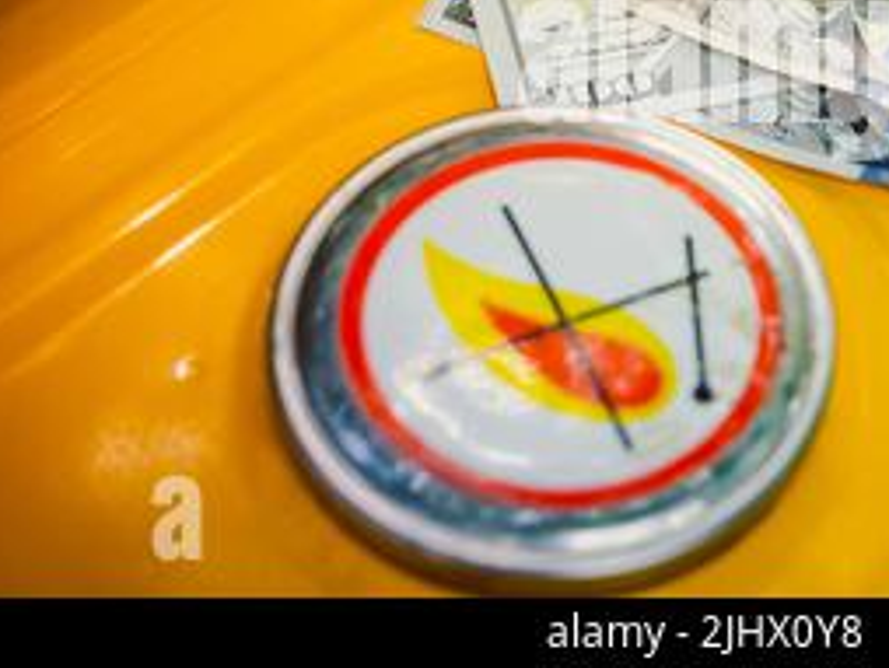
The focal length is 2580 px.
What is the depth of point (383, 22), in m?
0.464
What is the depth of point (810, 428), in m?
0.410
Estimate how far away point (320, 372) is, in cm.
40.9
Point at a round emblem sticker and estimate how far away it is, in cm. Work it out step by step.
Pixel: (554, 344)
Endpoints: (274, 351), (827, 337)
Size in the image = sqrt((827 - 274)^2 + (351 - 337)^2) = 553 px
Physical size: about 8.9 cm
Depth = focal length * physical size / size in the image = 2580 * 8.9 / 553 = 41.5 cm
